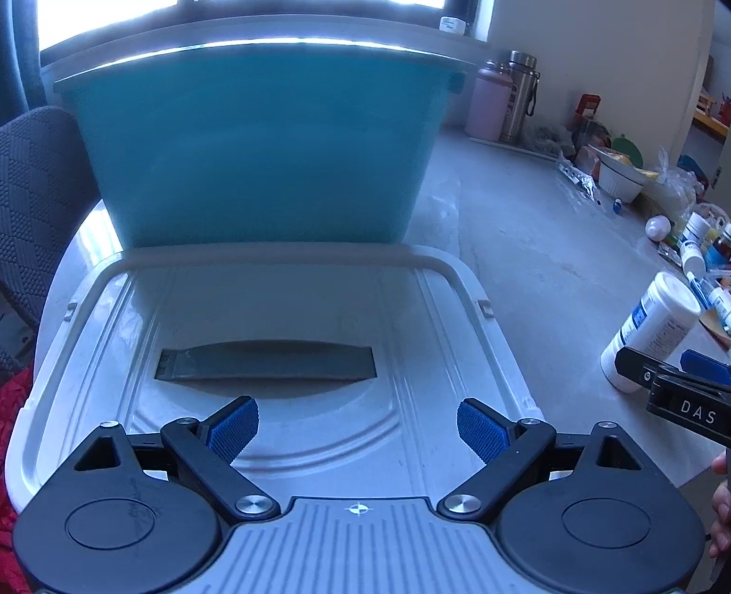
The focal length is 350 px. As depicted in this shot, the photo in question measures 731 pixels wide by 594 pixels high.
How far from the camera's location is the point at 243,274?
10.13 inches

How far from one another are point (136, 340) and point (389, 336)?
169mm

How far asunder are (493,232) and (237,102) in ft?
0.999

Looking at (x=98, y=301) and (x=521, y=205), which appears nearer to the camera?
(x=98, y=301)

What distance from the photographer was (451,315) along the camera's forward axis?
10.00 inches

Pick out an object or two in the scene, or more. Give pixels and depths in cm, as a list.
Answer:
- grey box lid (105, 321): 20.5 cm
- teal bin (251, 142): 22.0 cm
- recessed handle (266, 361): 20.3 cm

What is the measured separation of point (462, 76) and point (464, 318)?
0.573 ft

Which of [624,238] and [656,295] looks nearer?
[656,295]

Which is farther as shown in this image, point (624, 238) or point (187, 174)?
point (624, 238)

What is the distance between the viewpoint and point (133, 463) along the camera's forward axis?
0.211ft

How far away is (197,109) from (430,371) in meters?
0.228

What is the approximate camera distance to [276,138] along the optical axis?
0.222 metres

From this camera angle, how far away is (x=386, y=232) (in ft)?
0.993

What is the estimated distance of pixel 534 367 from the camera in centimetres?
24.1

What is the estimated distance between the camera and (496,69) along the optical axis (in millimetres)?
620

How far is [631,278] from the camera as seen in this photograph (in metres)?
0.373

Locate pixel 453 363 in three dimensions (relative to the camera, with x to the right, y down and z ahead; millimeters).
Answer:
(56, 42, 220)

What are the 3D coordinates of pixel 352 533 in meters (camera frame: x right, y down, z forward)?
(-0.002, 0.040, 0.051)
